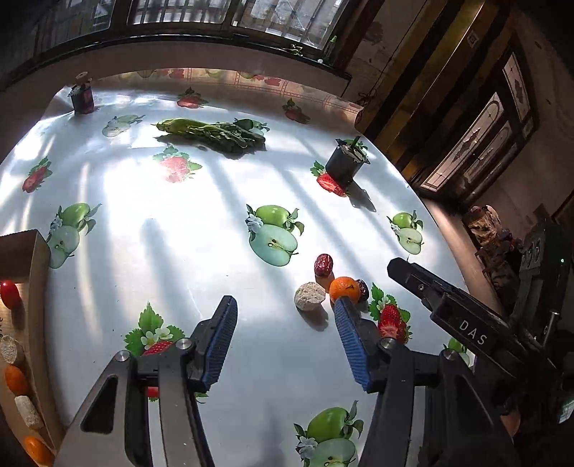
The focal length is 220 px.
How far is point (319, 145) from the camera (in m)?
0.447
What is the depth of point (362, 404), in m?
0.176
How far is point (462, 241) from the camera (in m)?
2.321
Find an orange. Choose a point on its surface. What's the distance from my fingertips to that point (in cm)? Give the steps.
Where the fingertips would meet: pixel (285, 299), depth ~ 13.1 cm
Orange: pixel (344, 289), depth ~ 22.1 cm
Ahead = object depth - fingertip depth = 22.1 - 13.1 = 9.0 cm
Right of the fingertips ~ 6.2 cm
Down from the fingertips ~ 1.5 cm
Straight-line distance = sqrt(ahead**2 + right**2 + down**2) = sqrt(9.0**2 + 6.2**2 + 1.5**2) = 11.0 cm
